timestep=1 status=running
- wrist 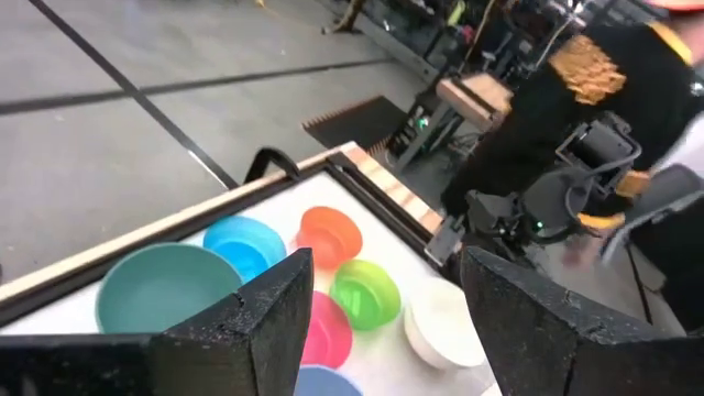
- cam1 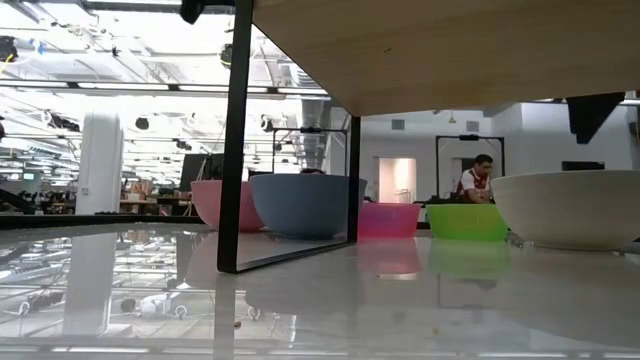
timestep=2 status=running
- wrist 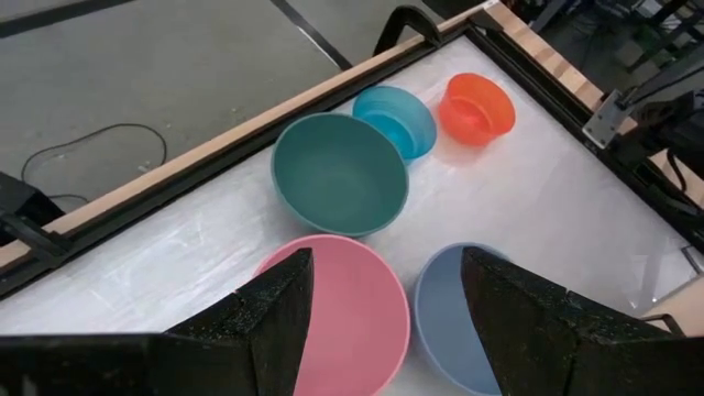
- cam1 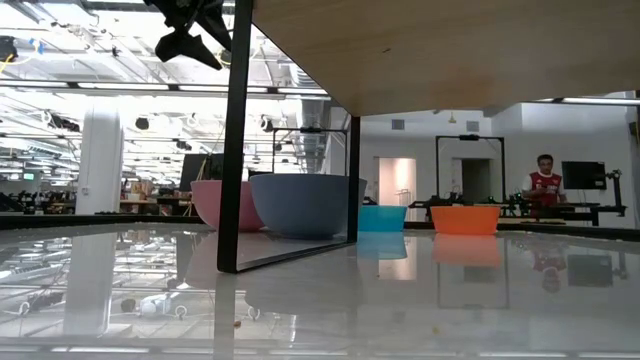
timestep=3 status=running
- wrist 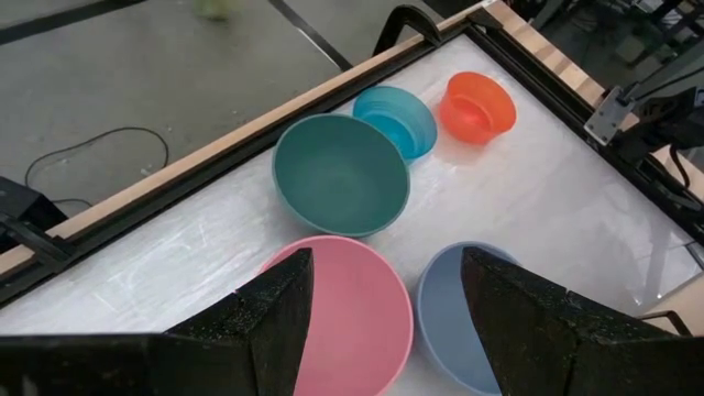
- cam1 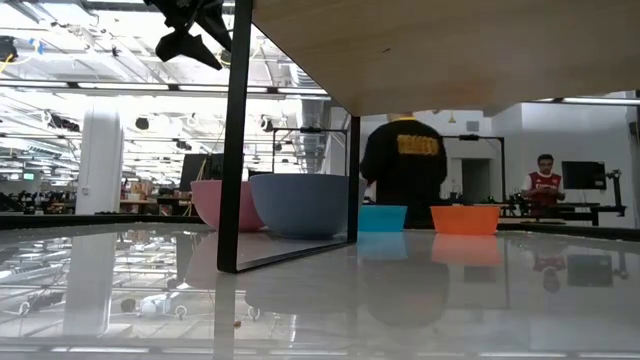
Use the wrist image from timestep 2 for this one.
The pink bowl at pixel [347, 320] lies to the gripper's left.
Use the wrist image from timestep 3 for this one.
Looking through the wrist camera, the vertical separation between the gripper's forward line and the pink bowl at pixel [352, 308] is 17.5 cm down.
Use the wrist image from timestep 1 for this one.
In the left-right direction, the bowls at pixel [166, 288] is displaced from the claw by 24.0 cm left.
